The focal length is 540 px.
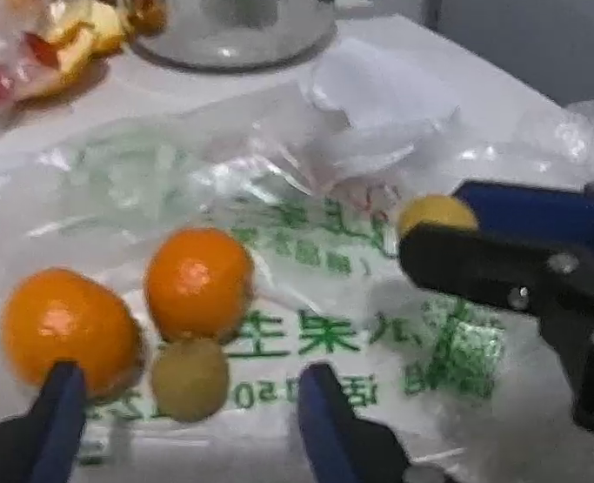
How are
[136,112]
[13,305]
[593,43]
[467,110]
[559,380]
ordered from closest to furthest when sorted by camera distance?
[13,305] → [559,380] → [136,112] → [467,110] → [593,43]

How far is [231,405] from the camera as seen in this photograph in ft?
0.556

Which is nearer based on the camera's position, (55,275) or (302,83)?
(55,275)

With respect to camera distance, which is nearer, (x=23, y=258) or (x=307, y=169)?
(x=23, y=258)

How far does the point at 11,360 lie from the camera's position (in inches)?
5.52

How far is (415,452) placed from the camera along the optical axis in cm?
16.1

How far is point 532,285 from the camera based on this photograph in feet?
0.360

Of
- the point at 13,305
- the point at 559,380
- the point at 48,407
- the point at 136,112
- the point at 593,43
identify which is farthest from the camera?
the point at 593,43

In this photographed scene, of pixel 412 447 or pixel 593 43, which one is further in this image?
pixel 593 43

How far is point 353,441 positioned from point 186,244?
96 millimetres

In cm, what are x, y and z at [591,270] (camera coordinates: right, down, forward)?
(6.3, 0.6, 10.1)

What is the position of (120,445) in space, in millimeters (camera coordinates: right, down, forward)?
(-54, 65, 154)

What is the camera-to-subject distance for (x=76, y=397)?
0.345ft

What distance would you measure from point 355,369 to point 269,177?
0.241 ft

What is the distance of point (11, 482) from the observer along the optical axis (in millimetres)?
72

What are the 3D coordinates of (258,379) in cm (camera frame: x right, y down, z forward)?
(-1.2, 4.7, 17.9)

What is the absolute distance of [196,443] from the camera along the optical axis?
0.518ft

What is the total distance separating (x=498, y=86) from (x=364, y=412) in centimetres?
28.0

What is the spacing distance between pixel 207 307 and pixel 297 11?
230 mm

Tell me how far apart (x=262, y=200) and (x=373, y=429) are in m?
0.104

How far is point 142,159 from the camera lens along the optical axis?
180mm

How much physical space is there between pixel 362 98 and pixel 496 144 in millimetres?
79

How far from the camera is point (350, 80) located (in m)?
0.189
